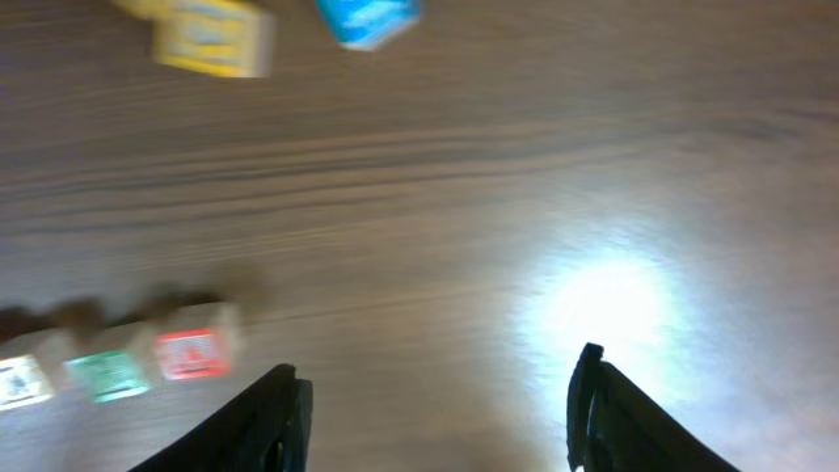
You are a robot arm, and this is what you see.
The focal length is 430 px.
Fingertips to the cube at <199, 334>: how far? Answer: 0.182 m
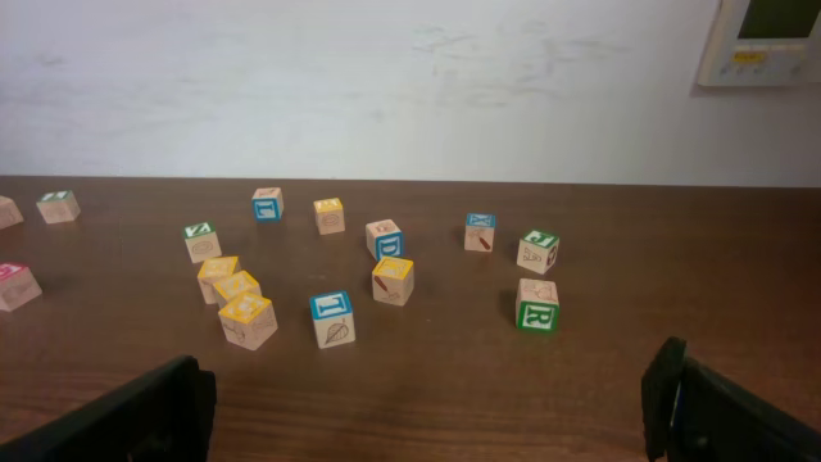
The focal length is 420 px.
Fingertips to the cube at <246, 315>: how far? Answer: 0.265 m
